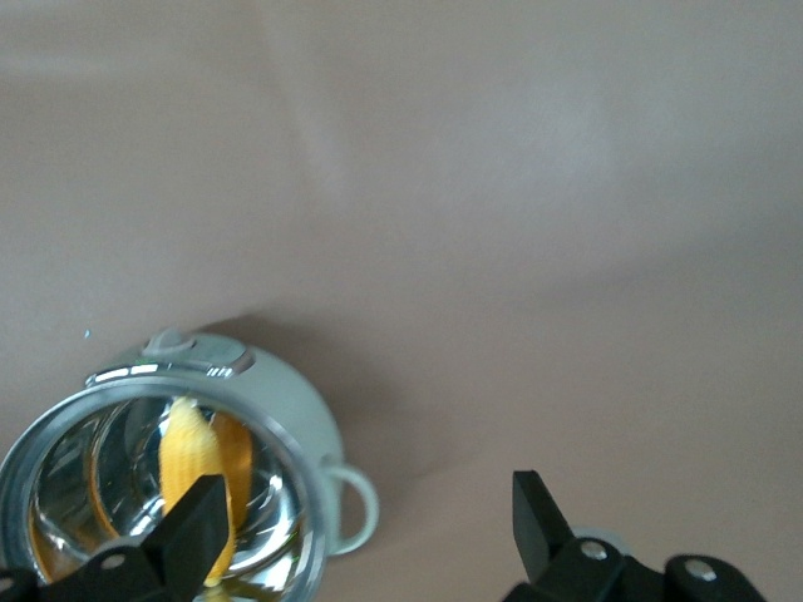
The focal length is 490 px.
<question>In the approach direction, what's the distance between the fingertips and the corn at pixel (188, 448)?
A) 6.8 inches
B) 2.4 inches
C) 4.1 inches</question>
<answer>A</answer>
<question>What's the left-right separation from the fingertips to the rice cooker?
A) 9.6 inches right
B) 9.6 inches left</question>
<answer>B</answer>
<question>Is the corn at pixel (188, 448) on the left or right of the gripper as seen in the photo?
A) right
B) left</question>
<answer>B</answer>
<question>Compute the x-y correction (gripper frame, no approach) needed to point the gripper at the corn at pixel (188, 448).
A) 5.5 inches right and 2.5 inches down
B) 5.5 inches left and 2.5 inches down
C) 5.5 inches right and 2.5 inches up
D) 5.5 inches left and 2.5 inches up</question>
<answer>B</answer>
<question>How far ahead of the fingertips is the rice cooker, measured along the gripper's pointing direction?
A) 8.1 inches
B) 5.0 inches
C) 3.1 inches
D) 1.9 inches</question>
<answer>A</answer>
